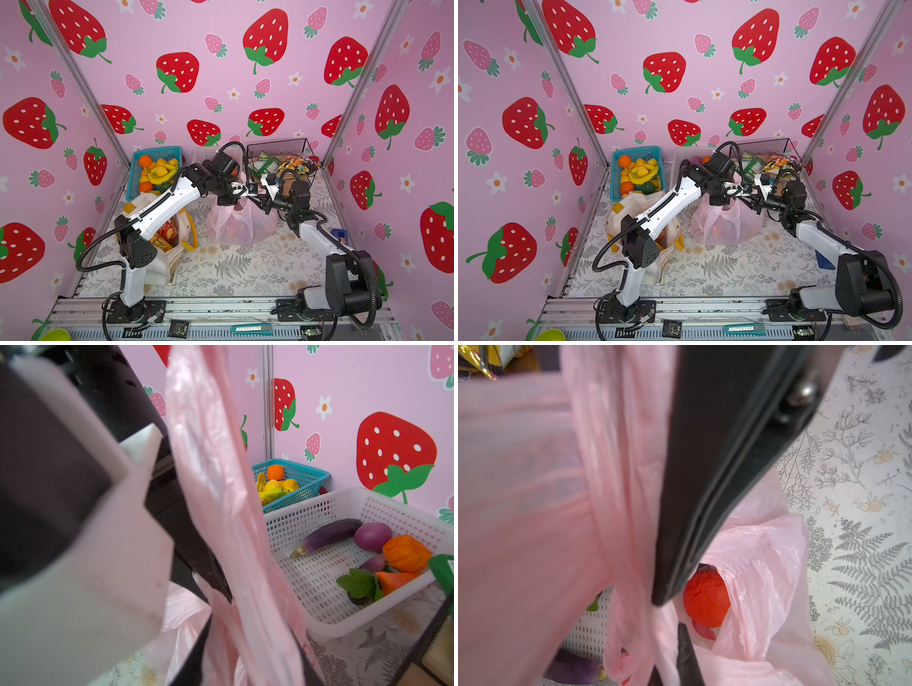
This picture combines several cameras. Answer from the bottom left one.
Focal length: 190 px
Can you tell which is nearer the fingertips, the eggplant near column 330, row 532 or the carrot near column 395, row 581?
Looks like the carrot.
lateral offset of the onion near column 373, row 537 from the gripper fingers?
Maybe 28.2 cm to the right.
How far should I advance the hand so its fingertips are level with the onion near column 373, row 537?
Close to 28.1 cm.
